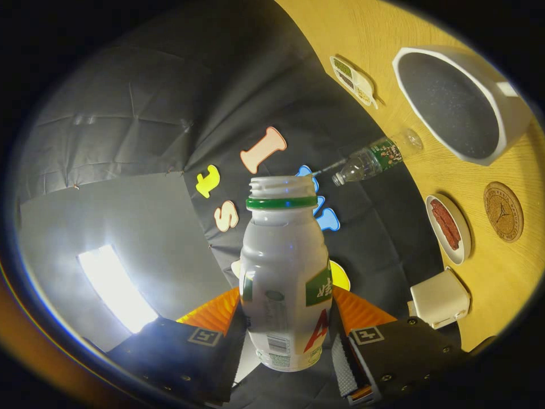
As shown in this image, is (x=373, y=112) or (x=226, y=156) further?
(x=226, y=156)

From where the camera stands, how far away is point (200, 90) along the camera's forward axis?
684 millimetres

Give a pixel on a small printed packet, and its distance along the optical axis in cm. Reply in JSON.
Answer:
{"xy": [354, 81], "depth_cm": 33.2}

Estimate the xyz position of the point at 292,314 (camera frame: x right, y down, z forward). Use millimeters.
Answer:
(9, 69, 85)

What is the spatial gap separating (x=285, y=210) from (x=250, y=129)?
1.032m

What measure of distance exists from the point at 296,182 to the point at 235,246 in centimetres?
115.7

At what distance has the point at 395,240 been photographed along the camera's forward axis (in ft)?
2.043

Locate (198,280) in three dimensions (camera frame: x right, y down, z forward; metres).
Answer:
(-0.595, 0.670, 1.260)

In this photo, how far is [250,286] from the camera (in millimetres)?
92

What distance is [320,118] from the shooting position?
77.6 centimetres

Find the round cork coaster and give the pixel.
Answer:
[503, 211]

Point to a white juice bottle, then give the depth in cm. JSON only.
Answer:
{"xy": [284, 273], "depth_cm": 8.5}

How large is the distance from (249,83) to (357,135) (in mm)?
607

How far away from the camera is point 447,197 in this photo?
24.6 centimetres

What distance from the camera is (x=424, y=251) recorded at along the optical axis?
54.7cm

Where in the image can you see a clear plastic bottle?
[376, 159]

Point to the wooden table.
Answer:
(495, 273)

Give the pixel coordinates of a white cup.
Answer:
(440, 298)

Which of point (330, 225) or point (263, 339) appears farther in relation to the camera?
point (330, 225)

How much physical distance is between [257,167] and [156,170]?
0.697m

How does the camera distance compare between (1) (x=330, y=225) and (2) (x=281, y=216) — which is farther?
(1) (x=330, y=225)

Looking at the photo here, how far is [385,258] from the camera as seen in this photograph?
2.135 feet

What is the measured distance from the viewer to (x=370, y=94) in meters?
0.312
